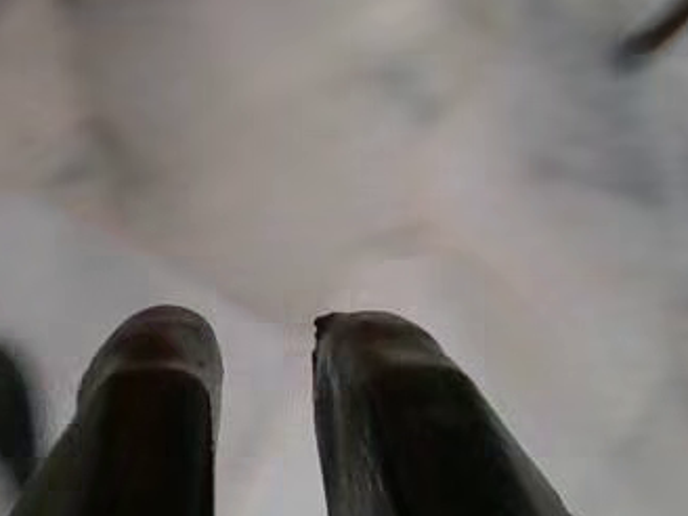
farther from camera (the surface at 447,407 vs the surface at 347,265) = The surface at 347,265
larger camera distance the surface at 22,91 or the surface at 433,382 = The surface at 22,91
farther target (the surface at 97,179, the surface at 603,231) = The surface at 603,231
the surface at 361,254 depth from viewpoint = 66.4 centimetres
spatial distance the surface at 603,231 to the surface at 361,254 = 22.2 centimetres
